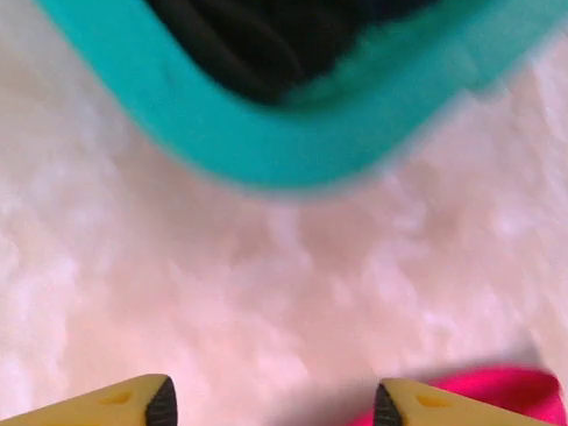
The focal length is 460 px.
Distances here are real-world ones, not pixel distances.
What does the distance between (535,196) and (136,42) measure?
0.778 ft

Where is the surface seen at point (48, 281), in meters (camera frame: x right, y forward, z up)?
(-0.080, 0.152, -0.023)

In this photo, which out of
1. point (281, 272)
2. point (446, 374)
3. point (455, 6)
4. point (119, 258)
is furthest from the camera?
point (446, 374)

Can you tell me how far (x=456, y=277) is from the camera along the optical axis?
21.8 centimetres

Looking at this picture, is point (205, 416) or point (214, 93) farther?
point (205, 416)

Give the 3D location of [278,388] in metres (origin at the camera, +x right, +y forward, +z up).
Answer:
(-0.002, 0.177, -0.069)

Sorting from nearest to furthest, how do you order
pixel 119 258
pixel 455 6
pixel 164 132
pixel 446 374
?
pixel 164 132, pixel 455 6, pixel 119 258, pixel 446 374

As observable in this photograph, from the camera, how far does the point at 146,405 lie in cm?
7.5

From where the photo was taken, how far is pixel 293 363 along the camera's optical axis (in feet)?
0.593

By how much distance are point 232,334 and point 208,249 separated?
3.4 cm

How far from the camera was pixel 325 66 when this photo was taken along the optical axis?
0.402 feet

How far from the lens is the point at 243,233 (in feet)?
0.594

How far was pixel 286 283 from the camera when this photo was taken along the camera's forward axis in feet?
0.607

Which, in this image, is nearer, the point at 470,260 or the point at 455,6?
the point at 455,6

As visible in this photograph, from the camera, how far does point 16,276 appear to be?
148 mm

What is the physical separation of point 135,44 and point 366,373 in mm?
165

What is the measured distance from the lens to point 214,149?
7.2 centimetres

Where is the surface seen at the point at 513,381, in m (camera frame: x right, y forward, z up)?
(0.105, 0.208, -0.077)

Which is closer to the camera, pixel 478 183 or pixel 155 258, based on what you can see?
pixel 155 258

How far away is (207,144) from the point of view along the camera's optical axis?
72mm

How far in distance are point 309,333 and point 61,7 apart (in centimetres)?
14.9

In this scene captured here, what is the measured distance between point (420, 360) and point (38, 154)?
6.95 inches

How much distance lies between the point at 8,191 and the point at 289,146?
0.393ft
